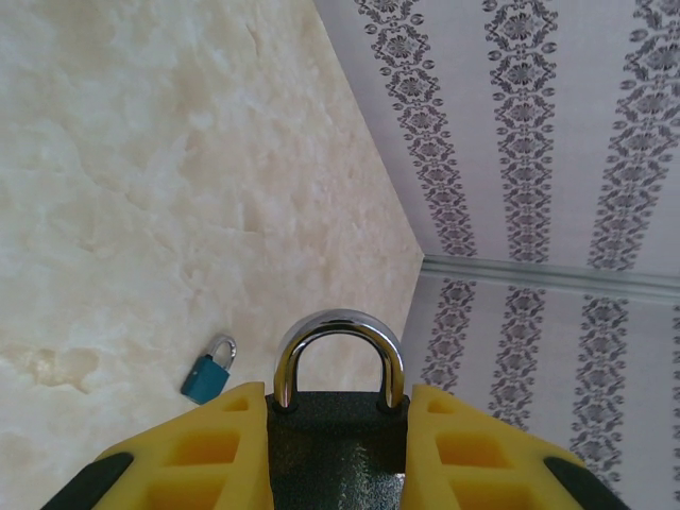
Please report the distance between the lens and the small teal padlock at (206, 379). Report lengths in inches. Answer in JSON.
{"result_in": 13.9}

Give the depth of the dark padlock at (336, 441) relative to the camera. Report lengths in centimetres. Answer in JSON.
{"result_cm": 8.4}

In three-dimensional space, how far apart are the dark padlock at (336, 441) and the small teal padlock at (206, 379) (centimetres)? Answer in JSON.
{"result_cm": 29.7}

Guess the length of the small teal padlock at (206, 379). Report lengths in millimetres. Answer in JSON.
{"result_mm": 62}

